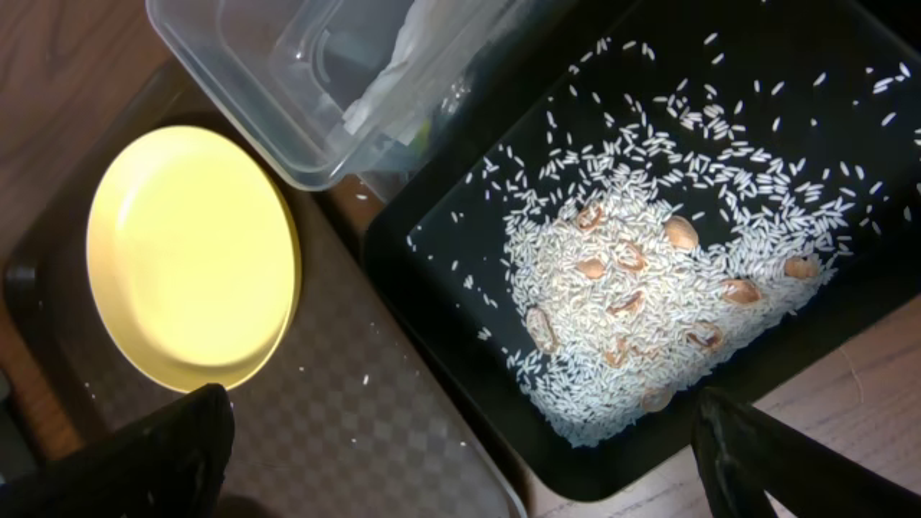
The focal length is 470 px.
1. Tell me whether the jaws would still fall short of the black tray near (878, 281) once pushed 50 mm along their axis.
Yes.
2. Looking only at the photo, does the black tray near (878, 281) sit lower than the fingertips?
No.
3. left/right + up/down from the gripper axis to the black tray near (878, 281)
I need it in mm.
right: 193; down: 27
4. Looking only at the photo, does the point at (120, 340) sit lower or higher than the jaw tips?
Higher.
